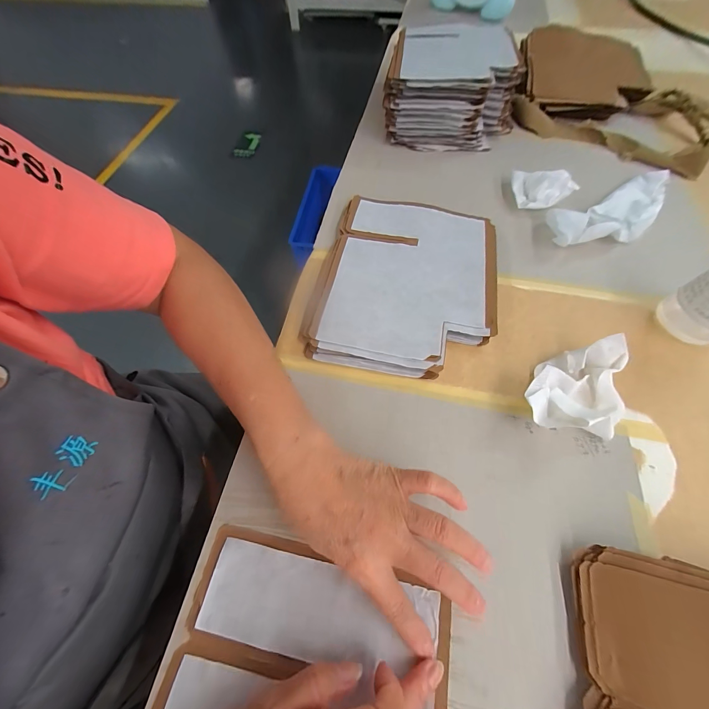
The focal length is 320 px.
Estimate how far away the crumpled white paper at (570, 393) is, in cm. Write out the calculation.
Edges: (609, 335), (608, 440)
Actual span: about 10.2 cm
Span in the image = sqrt((609 - 608)^2 + (440 - 335)^2) = 105 px
Depth = focal length * actual span / span in the image = 320 * 10.2 / 105 = 31.1 cm
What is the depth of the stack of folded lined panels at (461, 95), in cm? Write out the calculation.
Edges: (383, 84), (519, 84)
Actual span: about 24.8 cm
Span in the image = 519 - 383 = 136 px
Depth = focal length * actual span / span in the image = 320 * 24.8 / 136 = 58.4 cm
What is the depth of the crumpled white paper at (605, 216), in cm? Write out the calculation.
Edges: (546, 224), (669, 177)
Actual span: about 18.7 cm
Span in the image = sqrt((669 - 546)^2 + (224 - 177)^2) = 132 px
Depth = focal length * actual span / span in the image = 320 * 18.7 / 132 = 45.3 cm
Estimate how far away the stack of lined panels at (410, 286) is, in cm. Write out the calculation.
Edges: (302, 323), (497, 322)
Actual span: about 24.0 cm
Span in the image = sqrt((497 - 302)^2 + (323 - 322)^2) = 195 px
Depth = focal length * actual span / span in the image = 320 * 24.0 / 195 = 39.4 cm
